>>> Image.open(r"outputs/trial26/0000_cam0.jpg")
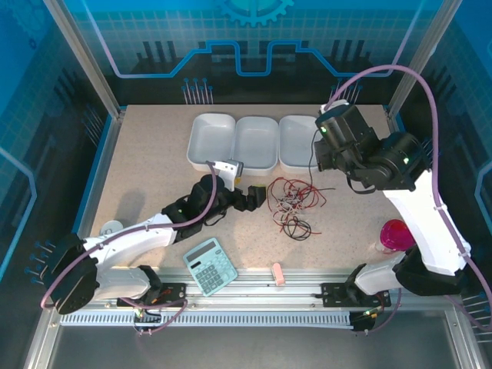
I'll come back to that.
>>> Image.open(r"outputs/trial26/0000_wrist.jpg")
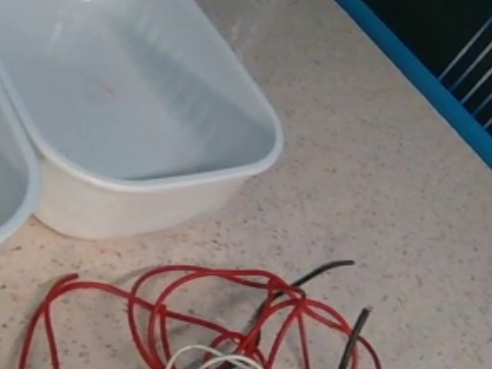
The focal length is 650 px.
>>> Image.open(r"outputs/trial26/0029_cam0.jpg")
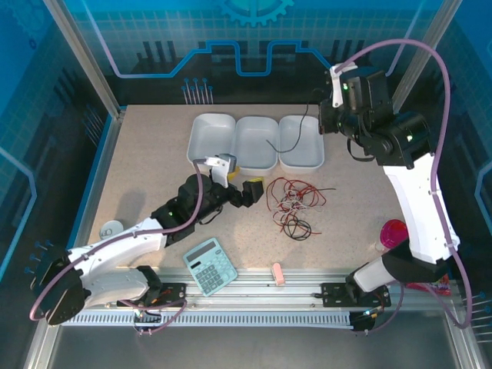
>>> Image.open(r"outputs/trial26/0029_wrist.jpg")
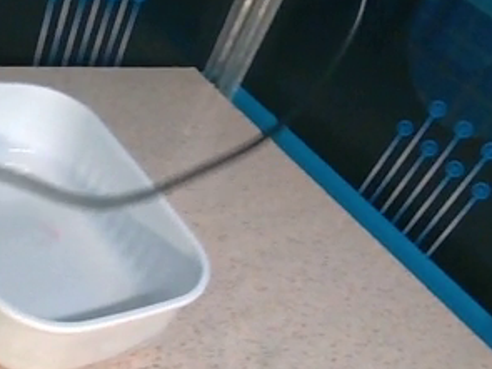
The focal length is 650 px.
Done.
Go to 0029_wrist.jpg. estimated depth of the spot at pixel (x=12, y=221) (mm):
481
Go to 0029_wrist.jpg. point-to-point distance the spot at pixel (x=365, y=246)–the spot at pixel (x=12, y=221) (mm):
371
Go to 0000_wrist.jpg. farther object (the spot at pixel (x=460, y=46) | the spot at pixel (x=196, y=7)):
spot at pixel (x=460, y=46)
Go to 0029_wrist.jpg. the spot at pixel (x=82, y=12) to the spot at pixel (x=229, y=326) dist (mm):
389
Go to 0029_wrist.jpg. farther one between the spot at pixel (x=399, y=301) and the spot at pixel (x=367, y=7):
spot at pixel (x=367, y=7)
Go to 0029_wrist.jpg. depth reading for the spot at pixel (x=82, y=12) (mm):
698
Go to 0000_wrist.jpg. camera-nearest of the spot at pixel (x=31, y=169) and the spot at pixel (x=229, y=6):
spot at pixel (x=31, y=169)
